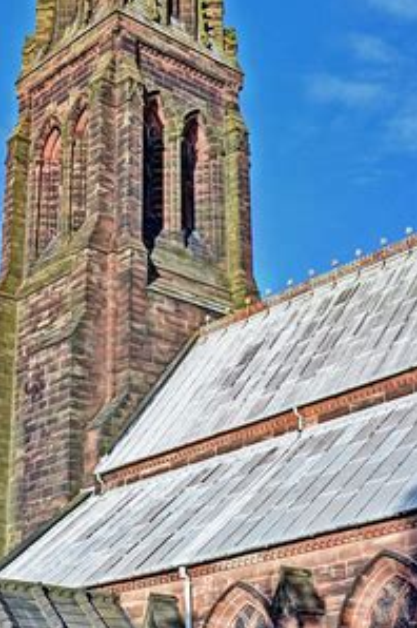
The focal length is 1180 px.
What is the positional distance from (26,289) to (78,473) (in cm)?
740

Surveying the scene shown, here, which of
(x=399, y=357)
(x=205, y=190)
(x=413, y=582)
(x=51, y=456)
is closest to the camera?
(x=413, y=582)

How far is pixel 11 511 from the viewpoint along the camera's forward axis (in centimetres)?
3445

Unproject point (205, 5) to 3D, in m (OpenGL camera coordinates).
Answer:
(-0.12, 11.12, -41.91)

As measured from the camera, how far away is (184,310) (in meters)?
35.5

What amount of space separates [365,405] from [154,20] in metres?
19.2

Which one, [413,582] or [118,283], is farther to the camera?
[118,283]

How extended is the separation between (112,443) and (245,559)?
10855 mm

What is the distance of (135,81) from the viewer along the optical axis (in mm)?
36853

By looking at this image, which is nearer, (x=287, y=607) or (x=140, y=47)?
(x=287, y=607)

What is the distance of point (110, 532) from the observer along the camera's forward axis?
2774 centimetres

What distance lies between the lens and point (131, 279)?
112ft

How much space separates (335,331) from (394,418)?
5138 mm

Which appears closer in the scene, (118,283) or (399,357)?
(399,357)

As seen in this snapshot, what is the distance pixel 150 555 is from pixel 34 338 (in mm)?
12800

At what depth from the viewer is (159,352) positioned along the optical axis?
3426 centimetres

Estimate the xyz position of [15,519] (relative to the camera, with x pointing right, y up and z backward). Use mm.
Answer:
(-5459, -5792, -33953)

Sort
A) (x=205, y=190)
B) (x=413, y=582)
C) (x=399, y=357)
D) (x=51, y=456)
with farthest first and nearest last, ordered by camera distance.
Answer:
(x=205, y=190) > (x=51, y=456) > (x=399, y=357) > (x=413, y=582)

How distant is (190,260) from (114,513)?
33.8 ft

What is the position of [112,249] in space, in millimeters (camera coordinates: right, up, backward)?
(-2835, 1912, -34894)

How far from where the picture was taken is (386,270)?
29.7 meters

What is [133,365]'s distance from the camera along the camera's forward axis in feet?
110

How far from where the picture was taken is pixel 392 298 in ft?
92.3
